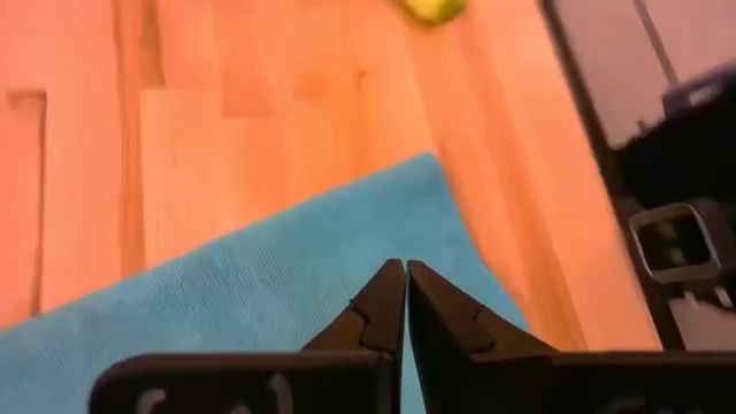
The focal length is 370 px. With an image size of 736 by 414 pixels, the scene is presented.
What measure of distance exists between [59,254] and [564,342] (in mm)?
284

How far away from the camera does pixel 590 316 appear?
24.7 cm

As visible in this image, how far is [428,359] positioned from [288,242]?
0.137 m

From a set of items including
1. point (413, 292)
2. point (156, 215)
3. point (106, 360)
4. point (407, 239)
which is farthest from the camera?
point (407, 239)

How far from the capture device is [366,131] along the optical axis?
237 mm

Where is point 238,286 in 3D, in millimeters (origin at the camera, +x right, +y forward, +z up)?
(-68, 190, -39)

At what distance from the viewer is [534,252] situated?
24.8 centimetres

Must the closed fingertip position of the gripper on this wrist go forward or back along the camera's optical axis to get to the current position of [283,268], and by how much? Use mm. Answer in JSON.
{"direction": "forward", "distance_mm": 89}

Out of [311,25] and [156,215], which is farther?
[311,25]

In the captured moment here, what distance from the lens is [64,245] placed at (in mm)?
174

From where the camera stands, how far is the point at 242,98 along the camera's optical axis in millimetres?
219

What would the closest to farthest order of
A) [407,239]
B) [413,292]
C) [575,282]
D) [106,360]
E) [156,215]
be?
[413,292] → [106,360] → [156,215] → [407,239] → [575,282]

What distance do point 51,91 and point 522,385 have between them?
249mm

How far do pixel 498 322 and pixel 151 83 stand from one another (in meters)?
0.221

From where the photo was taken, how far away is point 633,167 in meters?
0.296

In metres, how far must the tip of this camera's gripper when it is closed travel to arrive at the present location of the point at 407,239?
0.115

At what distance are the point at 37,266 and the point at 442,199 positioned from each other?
21.2cm

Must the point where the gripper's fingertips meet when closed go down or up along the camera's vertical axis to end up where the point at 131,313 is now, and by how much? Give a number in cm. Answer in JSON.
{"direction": "down", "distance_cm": 2.9}

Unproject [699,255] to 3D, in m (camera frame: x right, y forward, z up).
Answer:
(0.211, 0.236, -0.029)

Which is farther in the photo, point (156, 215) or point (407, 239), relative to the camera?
point (407, 239)

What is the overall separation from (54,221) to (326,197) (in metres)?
0.132

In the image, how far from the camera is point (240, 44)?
0.751ft

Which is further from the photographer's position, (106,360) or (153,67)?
(153,67)

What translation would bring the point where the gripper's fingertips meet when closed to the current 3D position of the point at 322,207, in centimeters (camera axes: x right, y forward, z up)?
(-3.8, 10.5, 2.1)

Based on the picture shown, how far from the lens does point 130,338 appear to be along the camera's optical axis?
0.171m

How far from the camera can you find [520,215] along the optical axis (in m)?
0.253

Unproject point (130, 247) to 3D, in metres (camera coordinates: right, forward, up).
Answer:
(-0.118, 0.181, -0.018)
